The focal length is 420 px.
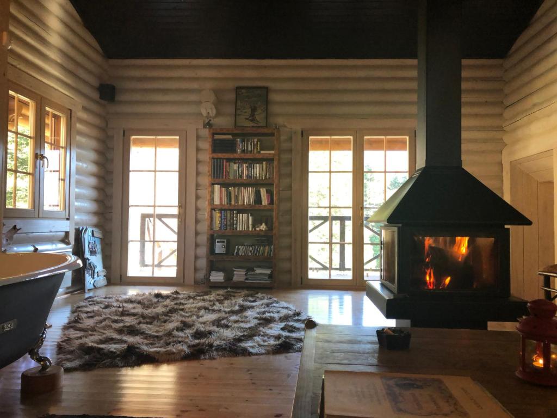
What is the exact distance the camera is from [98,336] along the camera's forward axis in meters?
3.18

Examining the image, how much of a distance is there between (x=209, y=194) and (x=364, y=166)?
2.22 metres

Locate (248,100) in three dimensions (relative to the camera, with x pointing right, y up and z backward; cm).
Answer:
(-42, 155, -603)

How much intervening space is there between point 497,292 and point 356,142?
3.42 m

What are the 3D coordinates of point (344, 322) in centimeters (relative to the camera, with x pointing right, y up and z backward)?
(60, -104, -388)

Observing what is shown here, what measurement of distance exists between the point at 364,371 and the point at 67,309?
3746mm

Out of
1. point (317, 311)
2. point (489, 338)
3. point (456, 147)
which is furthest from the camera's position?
point (317, 311)

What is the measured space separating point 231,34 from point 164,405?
16.4 feet

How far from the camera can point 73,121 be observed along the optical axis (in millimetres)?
5227

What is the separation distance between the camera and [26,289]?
7.00ft

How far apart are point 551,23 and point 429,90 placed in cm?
257

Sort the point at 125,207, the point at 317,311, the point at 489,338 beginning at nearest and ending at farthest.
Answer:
the point at 489,338 < the point at 317,311 < the point at 125,207

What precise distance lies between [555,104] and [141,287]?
5.45 metres

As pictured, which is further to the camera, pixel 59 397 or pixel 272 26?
pixel 272 26

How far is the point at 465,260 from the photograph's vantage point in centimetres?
308

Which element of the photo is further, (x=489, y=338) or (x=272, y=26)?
(x=272, y=26)

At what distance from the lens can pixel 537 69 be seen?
4.99 m

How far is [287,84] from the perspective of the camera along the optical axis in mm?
6086

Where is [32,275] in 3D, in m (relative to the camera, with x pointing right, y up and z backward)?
(-1.24, -0.33, -2.12)

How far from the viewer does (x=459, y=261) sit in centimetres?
308

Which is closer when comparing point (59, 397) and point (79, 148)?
point (59, 397)

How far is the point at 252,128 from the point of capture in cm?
587

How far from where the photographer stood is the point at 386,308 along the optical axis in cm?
296
